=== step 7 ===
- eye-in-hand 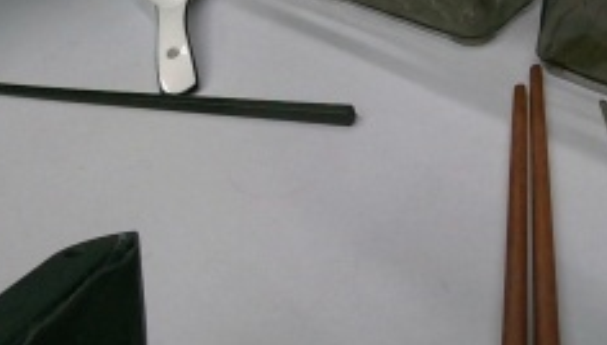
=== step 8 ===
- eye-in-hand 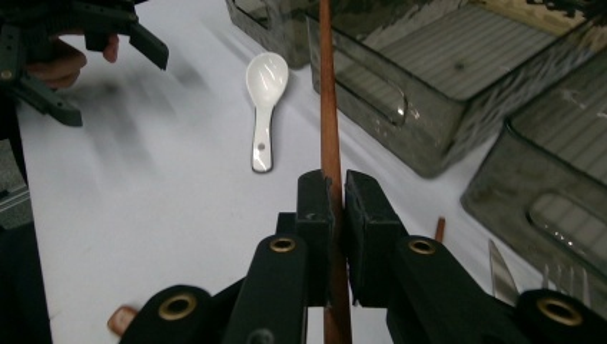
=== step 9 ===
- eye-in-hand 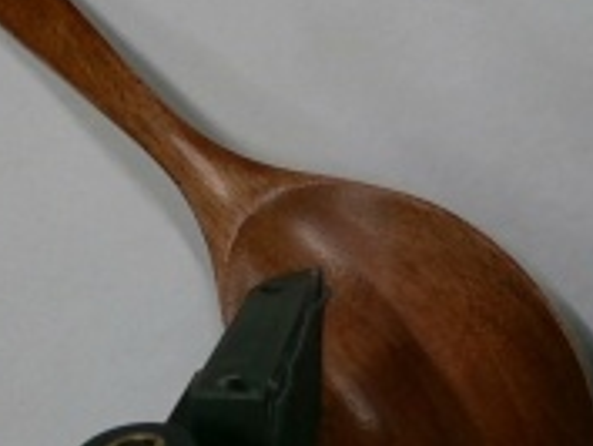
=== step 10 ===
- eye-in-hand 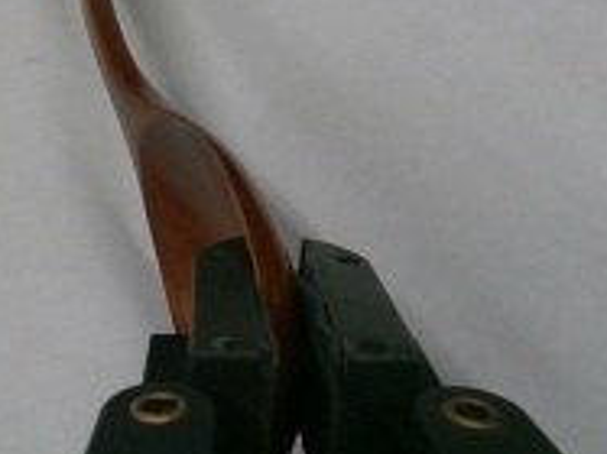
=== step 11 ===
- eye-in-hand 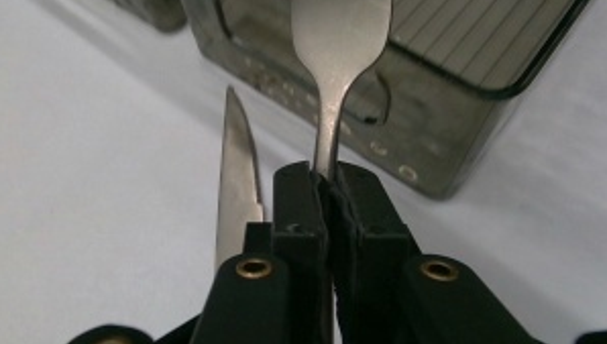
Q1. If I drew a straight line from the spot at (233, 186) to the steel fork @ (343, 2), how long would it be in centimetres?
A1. Roughly 12.7 cm in a straight line.

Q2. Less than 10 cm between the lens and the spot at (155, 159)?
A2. no

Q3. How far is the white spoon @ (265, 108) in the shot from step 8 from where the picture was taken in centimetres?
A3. Estimated at 28.0 cm.

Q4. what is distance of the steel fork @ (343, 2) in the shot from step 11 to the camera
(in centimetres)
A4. Depth: 8.3 cm.

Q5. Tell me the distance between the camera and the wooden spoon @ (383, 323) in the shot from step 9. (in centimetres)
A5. 9.2 cm, roughly.

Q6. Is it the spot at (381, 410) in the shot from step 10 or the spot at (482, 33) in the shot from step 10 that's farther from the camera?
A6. It's the spot at (482, 33) in the shot from step 10.

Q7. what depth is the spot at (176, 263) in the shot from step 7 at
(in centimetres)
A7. The camera is 18.3 cm from the spot at (176, 263) in the shot from step 7.

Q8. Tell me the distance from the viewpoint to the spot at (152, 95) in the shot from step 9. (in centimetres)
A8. About 14.1 cm from the camera.

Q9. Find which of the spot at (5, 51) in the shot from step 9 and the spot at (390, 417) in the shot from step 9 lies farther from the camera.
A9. The spot at (5, 51) in the shot from step 9 is the farther one.

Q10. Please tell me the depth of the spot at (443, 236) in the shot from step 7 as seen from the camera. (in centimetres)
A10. Depth: 16.8 cm.

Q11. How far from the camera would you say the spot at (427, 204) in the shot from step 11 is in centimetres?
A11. The spot at (427, 204) in the shot from step 11 sits about 18.9 cm away.

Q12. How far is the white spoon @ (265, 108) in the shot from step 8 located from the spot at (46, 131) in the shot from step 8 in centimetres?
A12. The distance is about 22.9 cm.

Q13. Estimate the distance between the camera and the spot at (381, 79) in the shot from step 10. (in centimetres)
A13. Approximately 17.2 cm.

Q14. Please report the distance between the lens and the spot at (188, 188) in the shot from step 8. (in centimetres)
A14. I'd estimate 25.0 cm.

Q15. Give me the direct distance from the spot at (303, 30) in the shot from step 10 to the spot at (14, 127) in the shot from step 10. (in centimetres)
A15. About 7.6 cm apart.

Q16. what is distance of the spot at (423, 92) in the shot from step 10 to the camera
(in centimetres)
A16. Depth: 17.0 cm.

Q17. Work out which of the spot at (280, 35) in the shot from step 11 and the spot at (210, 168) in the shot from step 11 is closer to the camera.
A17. That's the spot at (280, 35) in the shot from step 11.

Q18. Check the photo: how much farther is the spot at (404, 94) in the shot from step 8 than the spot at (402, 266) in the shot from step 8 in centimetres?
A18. I'd say 13.6 cm.

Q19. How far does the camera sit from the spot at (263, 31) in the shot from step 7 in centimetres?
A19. The spot at (263, 31) in the shot from step 7 sits about 27.3 cm away.

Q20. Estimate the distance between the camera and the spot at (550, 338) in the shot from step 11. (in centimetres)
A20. Roughly 16.1 cm.

